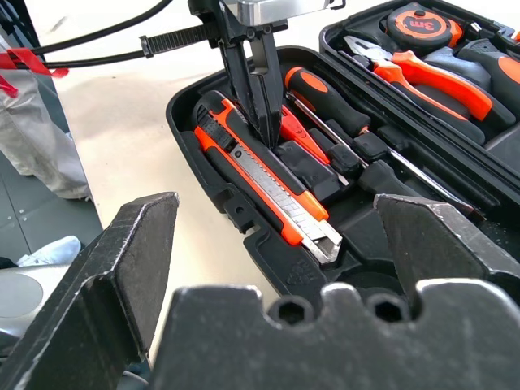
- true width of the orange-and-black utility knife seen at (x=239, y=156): 2.9 centimeters
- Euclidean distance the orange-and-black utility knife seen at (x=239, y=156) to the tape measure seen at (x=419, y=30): 19.3 centimeters
